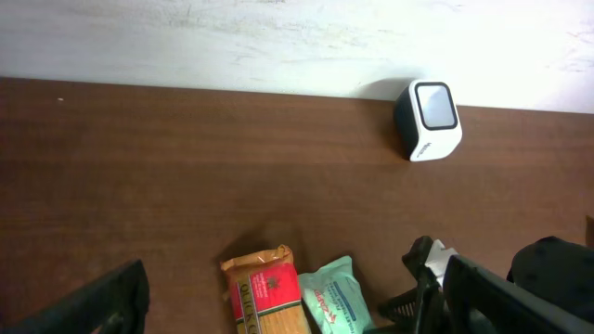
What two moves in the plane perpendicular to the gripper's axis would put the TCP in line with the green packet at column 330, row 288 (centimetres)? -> right by 4.0 centimetres; down by 21.9 centimetres
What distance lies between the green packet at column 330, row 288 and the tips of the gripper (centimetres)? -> ~29.5 centimetres
